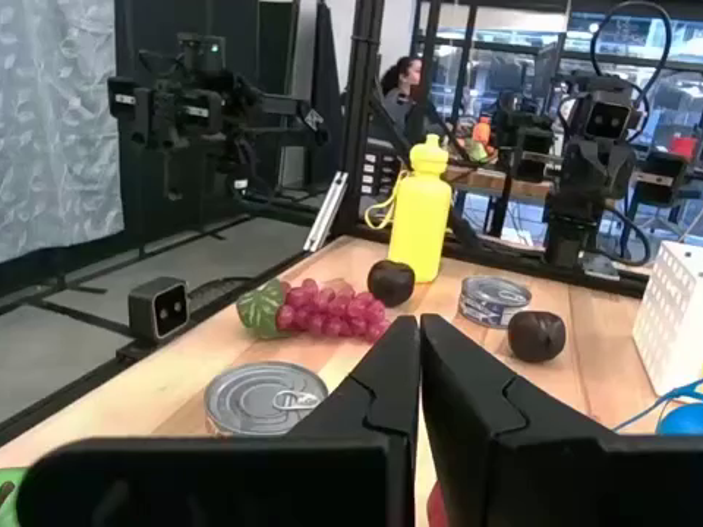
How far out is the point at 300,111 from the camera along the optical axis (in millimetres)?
1017

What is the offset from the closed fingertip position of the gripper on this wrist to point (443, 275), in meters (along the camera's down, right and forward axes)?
(0.000, 0.116, 0.581)

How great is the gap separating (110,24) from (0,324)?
1.44 metres

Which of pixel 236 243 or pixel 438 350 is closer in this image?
pixel 438 350

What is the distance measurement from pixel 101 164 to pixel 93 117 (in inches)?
9.23

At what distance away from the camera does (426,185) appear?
1.999ft

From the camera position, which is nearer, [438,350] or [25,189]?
[438,350]

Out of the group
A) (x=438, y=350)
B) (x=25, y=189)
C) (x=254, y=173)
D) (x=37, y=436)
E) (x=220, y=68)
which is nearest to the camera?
(x=438, y=350)

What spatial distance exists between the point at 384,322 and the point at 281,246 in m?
2.94

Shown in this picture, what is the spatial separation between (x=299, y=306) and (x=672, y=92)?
4.48 metres

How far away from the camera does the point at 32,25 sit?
1.99 meters

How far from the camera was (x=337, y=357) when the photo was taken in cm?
45.4

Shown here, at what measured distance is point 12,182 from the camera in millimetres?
2076

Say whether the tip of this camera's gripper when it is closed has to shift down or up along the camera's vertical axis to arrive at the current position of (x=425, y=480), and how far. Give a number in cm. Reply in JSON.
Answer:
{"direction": "down", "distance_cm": 12.9}

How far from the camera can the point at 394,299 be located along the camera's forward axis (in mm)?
561

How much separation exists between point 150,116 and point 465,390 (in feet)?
2.64

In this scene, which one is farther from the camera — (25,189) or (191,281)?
(191,281)

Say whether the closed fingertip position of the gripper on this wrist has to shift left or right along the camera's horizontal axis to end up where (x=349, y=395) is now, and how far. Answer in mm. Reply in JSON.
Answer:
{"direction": "left", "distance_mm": 18}

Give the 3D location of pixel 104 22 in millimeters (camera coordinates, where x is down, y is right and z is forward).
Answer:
(-1124, -1147, 2276)

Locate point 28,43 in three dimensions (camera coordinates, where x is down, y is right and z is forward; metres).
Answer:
(-0.890, -1.299, 1.990)

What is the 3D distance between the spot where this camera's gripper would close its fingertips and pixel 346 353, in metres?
0.36

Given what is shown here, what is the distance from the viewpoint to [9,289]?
2.21 metres

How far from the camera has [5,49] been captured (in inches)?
75.52

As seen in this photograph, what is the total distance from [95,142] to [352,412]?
271.7 centimetres

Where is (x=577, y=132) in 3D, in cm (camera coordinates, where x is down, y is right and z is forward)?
(-16.7, 28.8, 58.6)

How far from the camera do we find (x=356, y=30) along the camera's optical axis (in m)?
0.72

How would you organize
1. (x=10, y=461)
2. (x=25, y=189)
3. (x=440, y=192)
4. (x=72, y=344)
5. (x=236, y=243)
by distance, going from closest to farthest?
(x=10, y=461), (x=440, y=192), (x=72, y=344), (x=25, y=189), (x=236, y=243)
